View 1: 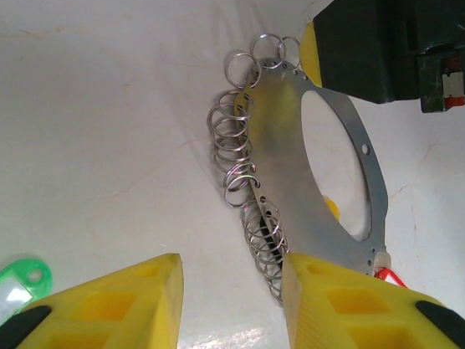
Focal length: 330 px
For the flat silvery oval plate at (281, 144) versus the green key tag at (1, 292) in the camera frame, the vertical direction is up.
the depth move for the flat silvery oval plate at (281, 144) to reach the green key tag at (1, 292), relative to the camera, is closer
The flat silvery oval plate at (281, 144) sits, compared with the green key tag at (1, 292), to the right in the photo.
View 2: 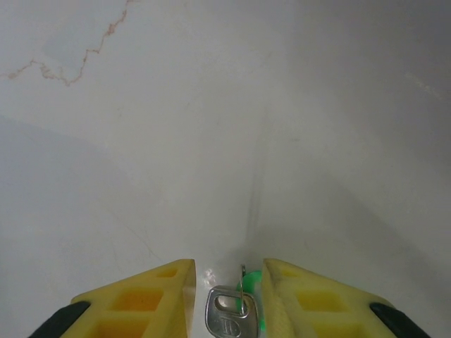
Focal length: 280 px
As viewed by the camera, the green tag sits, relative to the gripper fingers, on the right.
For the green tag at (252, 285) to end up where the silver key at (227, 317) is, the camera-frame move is 10 mm left, 15 mm down and 3 mm forward.
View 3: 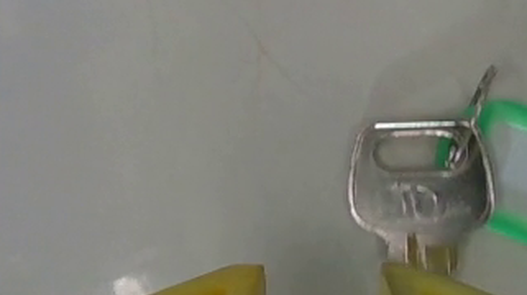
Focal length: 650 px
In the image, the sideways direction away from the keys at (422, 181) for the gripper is left.
